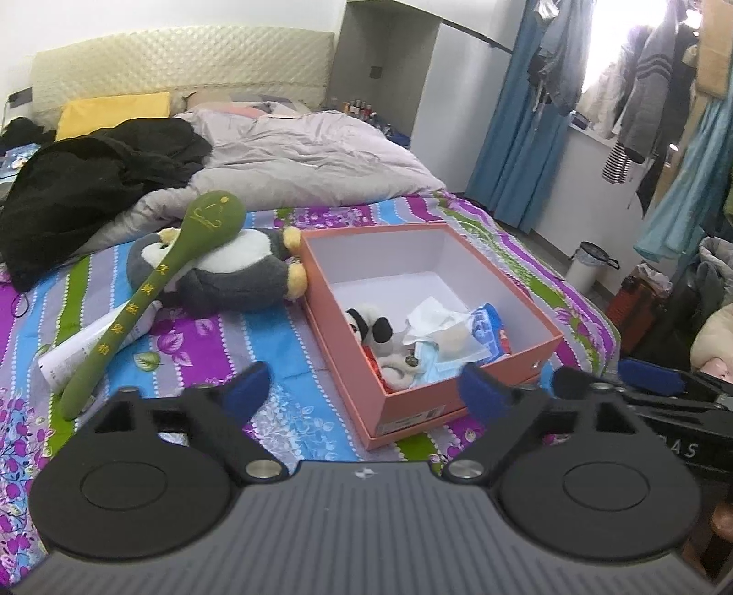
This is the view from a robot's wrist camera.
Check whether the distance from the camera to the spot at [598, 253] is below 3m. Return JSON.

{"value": true}

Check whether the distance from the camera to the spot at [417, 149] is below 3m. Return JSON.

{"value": true}

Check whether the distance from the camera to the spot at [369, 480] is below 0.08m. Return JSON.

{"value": true}

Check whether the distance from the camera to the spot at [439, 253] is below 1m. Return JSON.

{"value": true}

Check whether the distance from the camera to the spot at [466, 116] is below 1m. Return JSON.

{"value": false}

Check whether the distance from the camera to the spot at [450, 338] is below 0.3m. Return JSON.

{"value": false}

